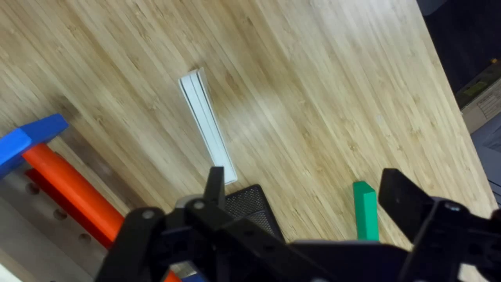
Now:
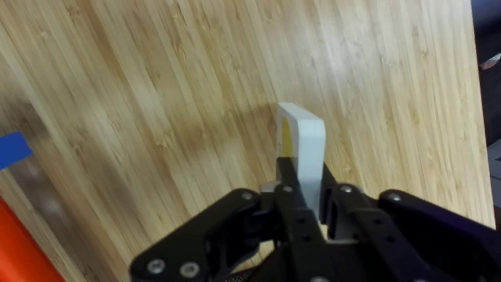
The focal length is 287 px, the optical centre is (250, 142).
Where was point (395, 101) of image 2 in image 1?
[332, 36]
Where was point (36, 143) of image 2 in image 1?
[75, 121]
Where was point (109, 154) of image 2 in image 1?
[120, 120]
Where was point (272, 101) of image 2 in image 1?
[225, 59]
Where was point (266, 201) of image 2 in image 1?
on the gripper
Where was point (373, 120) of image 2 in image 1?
[316, 56]
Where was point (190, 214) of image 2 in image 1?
[184, 153]
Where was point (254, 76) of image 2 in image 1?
[205, 43]
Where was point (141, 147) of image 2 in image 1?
[139, 112]
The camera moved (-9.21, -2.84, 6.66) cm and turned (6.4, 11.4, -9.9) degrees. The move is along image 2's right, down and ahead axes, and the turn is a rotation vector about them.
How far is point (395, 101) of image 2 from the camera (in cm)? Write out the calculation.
Match in image 1: (332, 36)
Lens distortion: small
Without the rotation = (332, 36) rotated by (-6.4, -11.4, 9.9) degrees = (284, 84)
Shift in x = 284 - 395 = -111 px
Pixels from centre = 284 - 250 = 34 px
Depth = (focal length × move right - pixels from centre × move ahead) / shift = (287 × (-9.21) - 34 × 6.66) / (-111) = (-2643.27 - 226.44) / (-111) = -2869.71 / (-111) = 25.9 cm
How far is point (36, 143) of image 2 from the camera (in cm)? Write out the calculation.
Match in image 1: (75, 121)
Lens distortion: small
Without the rotation = (75, 121) rotated by (-6.4, -11.4, 9.9) degrees = (-8, 113)
Shift in x = -8 - 36 = -44 px
Pixels from centre = -8 - 250 = -258 px
Depth = (focal length × move right - pixels from centre × move ahead) / shift = (287 × (-9.21) - (-258) × 6.66) / (-44) = (-2643.27 - (-1718.28)) / (-44) = -924.99 / (-44) = 21.0 cm
